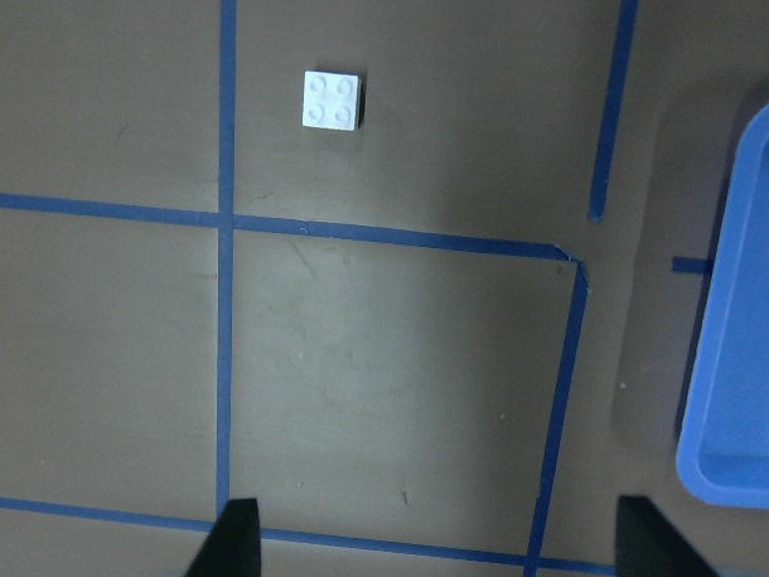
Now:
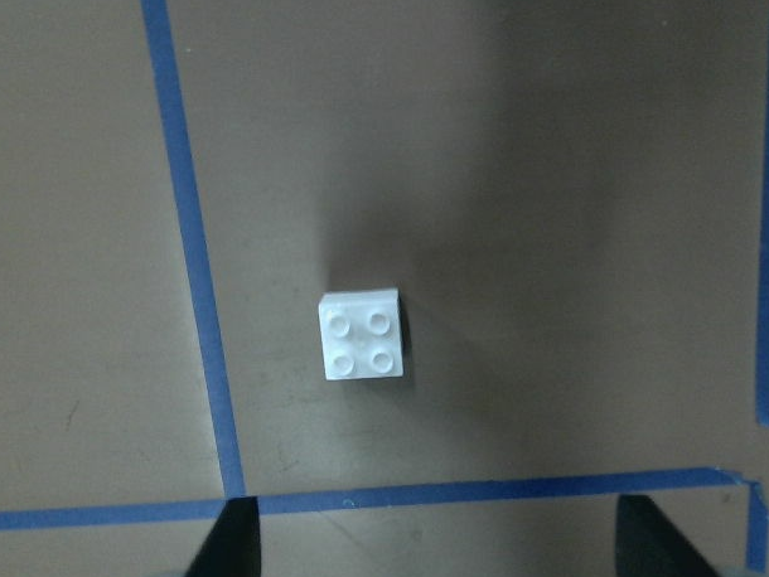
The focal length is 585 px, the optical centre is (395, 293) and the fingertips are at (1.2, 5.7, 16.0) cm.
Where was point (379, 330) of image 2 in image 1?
[343, 95]
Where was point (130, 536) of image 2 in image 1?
[146, 231]
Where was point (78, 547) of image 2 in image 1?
[109, 234]
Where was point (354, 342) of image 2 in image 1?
[325, 100]
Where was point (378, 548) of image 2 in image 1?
[319, 268]
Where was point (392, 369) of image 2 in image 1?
[347, 122]
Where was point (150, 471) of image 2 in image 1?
[169, 185]
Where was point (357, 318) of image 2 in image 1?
[329, 84]
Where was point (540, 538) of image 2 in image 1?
[432, 279]
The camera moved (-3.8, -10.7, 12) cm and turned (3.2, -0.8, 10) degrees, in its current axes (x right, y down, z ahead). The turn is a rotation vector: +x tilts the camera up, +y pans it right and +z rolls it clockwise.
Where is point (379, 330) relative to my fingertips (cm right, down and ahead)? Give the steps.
Same point in image 1: (343, 95)
Lens distortion: small
Corrected for the turn = (343, 95) rotated by (-3.2, 0.8, -10) degrees = (322, 142)
Disparity in y = 142 − 330 = -188 px
Pixels from centre = 142 − 293 = -151 px
Depth = (focal length × move down − pixels from centre × move ahead) ÷ disparity = (585 × (-10.7) − (-151) × 12) ÷ (-188) = (-6259.5 − (-1812)) ÷ (-188) = -4447.5 ÷ (-188) = 23.7 cm
Right of the camera = (x − centre x) × depth ÷ focal length = (379 − 395) × 23.7 ÷ 585 = -0.6 cm
Down from the camera = (y − centre y) × depth ÷ focal length = (330 − 293) × 23.7 ÷ 585 = 1.5 cm
From the fingertips = (right, down, depth) − fingertips = (-0.6, 1.5, 23.7) − (1.2, 5.7, 16.0) = (-1.8, -4.2, 7.7) cm
If I closed now, would that point be between the fingertips? no
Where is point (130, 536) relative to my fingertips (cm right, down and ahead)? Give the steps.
Same point in image 1: (146, 231)
Lens distortion: small
Corrected for the turn = (146, 231) rotated by (-3.2, 0.8, -10) degrees = (152, 307)
Disparity in y = 307 − 536 = -229 px
Pixels from centre = 307 − 293 = 14 px
Depth = (focal length × move down − pixels from centre × move ahead) ÷ disparity = (585 × (-10.7) − 14 × 12) ÷ (-229) = (-6259.5 − 168) ÷ (-229) = -6427.5 ÷ (-229) = 28.1 cm
Right of the camera = (x − centre x) × depth ÷ focal length = (130 − 395) × 28.1 ÷ 585 = -12.7 cm
Down from the camera = (y − centre y) × depth ÷ focal length = (536 − 293) × 28.1 ÷ 585 = 11.7 cm
From the fingertips = (right, down, depth) − fingertips = (-12.7, 11.7, 28.1) − (1.2, 5.7, 16.0) = (-13.9, 6.0, 12.1) cm
If I closed now, would that point be between the fingertips? no
